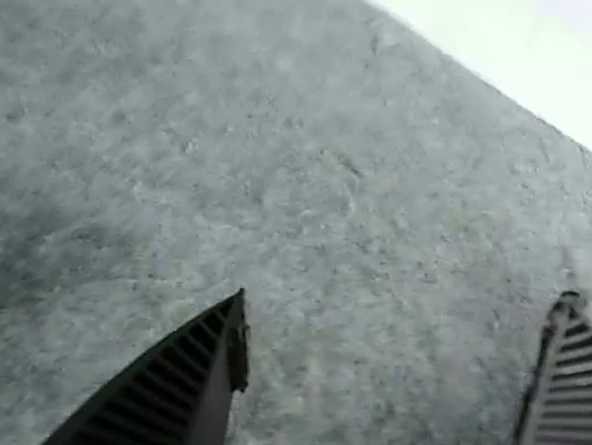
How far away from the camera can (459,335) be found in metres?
0.289

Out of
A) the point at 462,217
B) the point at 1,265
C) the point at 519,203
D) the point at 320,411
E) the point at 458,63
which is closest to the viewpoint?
the point at 1,265

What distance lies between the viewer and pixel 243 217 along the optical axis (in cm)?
25.1

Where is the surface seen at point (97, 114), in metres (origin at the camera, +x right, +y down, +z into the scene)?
(-0.079, -0.043, 0.236)

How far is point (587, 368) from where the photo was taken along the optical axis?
9.5 centimetres

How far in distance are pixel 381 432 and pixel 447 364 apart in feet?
0.185

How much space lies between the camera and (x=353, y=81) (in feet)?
1.158

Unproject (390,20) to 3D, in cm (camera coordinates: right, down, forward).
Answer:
(6.5, -13.9, 41.6)

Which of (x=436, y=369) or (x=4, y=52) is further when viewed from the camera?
(x=436, y=369)

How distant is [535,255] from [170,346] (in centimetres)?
30.3

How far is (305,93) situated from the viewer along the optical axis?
1.052ft

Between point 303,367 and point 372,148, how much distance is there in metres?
0.144

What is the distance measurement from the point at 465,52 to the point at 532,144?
0.272 ft

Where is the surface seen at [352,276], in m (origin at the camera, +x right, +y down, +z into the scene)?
(0.025, 0.024, 0.269)

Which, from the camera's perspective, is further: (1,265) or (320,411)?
(320,411)

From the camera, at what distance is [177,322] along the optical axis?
0.682ft

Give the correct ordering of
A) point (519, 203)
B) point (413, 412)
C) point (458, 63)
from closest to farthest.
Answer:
point (413, 412) → point (519, 203) → point (458, 63)

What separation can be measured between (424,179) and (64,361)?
22.4 centimetres

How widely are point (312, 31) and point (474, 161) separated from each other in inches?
5.11

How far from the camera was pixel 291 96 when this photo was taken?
1.026 feet

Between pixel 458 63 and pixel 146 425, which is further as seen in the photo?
pixel 458 63

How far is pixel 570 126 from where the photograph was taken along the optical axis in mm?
483

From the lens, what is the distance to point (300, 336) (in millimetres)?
236
